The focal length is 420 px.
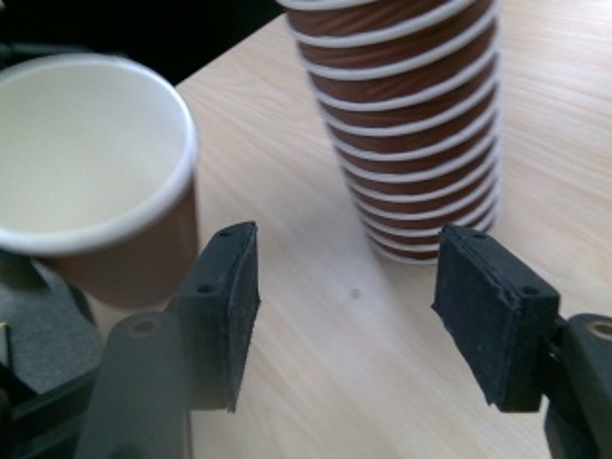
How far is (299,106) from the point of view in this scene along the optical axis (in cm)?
40.5

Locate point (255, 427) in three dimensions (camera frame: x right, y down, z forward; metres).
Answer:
(-0.027, 0.106, 0.222)

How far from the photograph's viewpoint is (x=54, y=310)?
52.93 inches

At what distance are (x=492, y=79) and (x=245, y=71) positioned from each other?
1.209ft

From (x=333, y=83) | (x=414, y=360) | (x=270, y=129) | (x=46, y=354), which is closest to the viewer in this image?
(x=333, y=83)

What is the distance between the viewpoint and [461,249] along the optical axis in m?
0.089

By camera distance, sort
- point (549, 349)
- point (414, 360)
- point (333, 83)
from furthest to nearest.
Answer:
point (414, 360), point (333, 83), point (549, 349)

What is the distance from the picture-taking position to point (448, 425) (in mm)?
192

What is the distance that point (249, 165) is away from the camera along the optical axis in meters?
0.371

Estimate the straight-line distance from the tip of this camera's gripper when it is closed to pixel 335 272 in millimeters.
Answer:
157

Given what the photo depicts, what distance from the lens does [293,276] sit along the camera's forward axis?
27.7cm

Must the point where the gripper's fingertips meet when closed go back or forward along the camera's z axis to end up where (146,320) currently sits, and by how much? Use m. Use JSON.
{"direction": "back", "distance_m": 0.043}

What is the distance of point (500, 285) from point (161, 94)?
0.146 metres

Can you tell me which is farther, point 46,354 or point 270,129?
point 46,354

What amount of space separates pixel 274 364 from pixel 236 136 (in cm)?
24.3

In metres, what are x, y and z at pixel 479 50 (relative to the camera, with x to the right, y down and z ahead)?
(0.067, -0.070, 0.160)

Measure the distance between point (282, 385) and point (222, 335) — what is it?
0.570 feet

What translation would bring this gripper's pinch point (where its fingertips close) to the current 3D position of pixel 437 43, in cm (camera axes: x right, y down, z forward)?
(3.7, -7.4, 3.6)

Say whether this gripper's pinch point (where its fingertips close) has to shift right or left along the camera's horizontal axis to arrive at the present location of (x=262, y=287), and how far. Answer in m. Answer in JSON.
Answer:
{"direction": "left", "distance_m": 0.039}

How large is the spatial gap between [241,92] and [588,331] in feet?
1.458

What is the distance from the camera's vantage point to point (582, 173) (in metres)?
0.251

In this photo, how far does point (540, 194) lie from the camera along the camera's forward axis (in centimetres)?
25.2

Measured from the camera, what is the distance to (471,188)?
209mm

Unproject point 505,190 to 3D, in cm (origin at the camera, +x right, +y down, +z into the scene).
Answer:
(12.7, -2.5, 26.3)

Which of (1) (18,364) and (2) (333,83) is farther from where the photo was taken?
(1) (18,364)

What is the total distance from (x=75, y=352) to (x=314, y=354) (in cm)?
121.1

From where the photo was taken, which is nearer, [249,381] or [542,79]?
[249,381]
